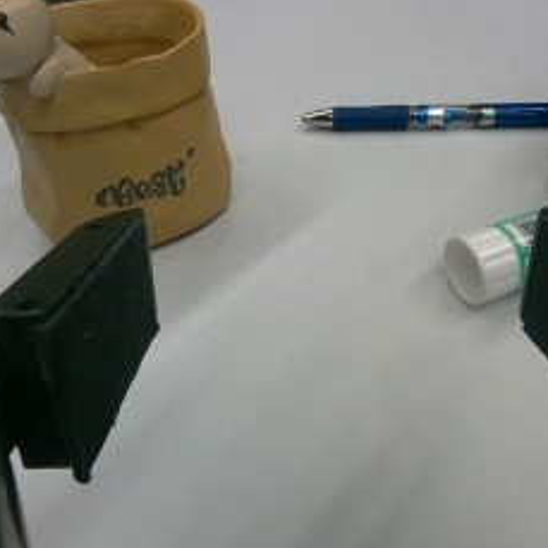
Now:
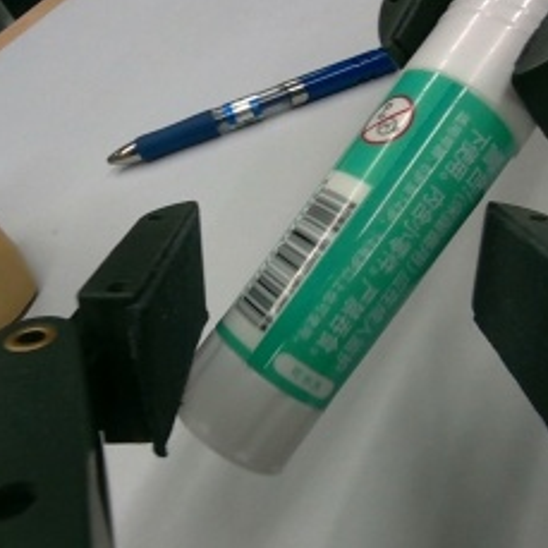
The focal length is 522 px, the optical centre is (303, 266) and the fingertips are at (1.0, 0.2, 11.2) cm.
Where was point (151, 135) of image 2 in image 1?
[350, 109]
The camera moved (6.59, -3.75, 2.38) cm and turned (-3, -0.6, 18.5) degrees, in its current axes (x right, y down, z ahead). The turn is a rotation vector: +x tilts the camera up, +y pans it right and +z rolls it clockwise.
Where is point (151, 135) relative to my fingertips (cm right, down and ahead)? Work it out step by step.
In image 1: (350, 109)
Lens distortion: small
With the camera's turn undone = (350, 109) rotated by (3, 0.6, -18.5) degrees = (299, 71)
Shift in x = 299 - 151 = 148 px
Pixels from centre = 299 - 303 = -4 px
Depth = (focal length * move right - pixels from centre * move ahead) / shift = (522 * 6.59 - (-4) * 2.38) / 148 = (3439.98 - (-9.52)) / 148 = 3449.5 / 148 = 23.3 cm
Right of the camera = (x - centre x) * depth / focal length = (151 - 303) * 23.3 / 522 = -6.8 cm
Down from the camera = (y - centre y) * depth / focal length = (135 - 266) * 23.3 / 522 = -5.8 cm
Offset = (right, down, depth) - fingertips = (-6.8, -5.8, 23.3) - (1.0, 0.2, 11.2) = (-7.8, -6.0, 12.1) cm
Is that point where the fingertips would close? no
